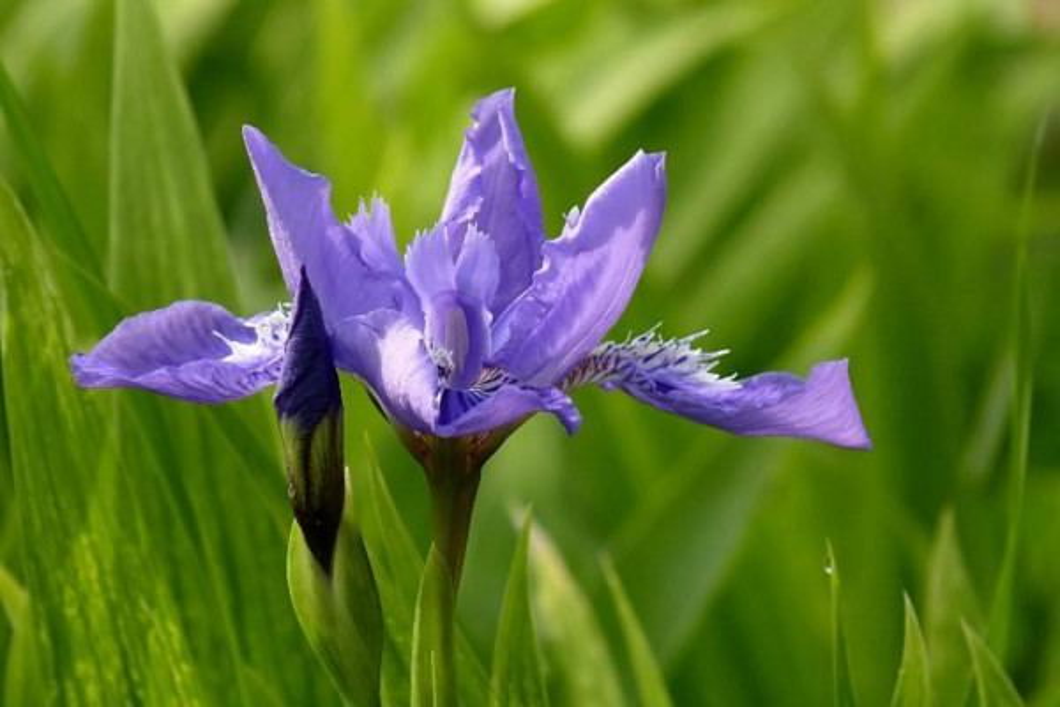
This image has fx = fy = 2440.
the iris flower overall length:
3.6 inches
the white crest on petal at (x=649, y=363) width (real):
0.3 inches
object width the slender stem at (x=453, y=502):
0.2 inches
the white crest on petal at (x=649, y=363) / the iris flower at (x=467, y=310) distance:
1.1 inches
